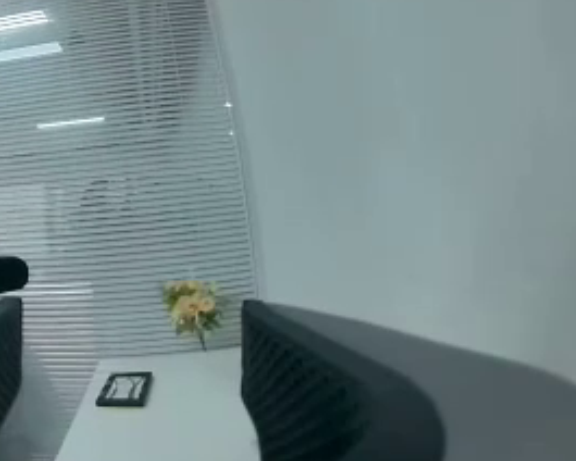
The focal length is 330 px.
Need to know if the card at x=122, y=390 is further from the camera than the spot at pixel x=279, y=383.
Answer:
Yes
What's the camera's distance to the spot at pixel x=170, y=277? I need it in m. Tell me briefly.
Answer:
The spot at pixel x=170, y=277 is at a depth of 1.010 meters.
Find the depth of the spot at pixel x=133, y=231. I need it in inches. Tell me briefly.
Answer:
The range from the camera to the spot at pixel x=133, y=231 is 37.7 inches.
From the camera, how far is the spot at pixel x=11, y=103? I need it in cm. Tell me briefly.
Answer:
The spot at pixel x=11, y=103 sits 75.0 centimeters from the camera.
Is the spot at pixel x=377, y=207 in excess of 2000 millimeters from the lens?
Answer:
No
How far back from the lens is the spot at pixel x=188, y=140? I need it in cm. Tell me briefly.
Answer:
The spot at pixel x=188, y=140 appears at a camera distance of 100.0 centimeters.
